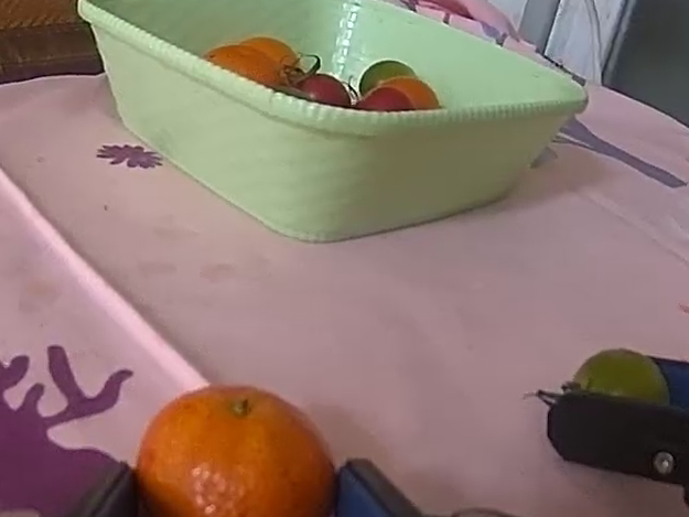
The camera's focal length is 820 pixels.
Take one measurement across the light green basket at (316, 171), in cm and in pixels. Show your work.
Actual size ≈ 18.1 cm
Opposite edges: (94, 30), (514, 184)
Apparent size = √((514 − 94)² + (184 − 30)²) = 447 px
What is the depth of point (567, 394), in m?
0.195
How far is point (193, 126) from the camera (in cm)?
28.8
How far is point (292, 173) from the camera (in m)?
0.261
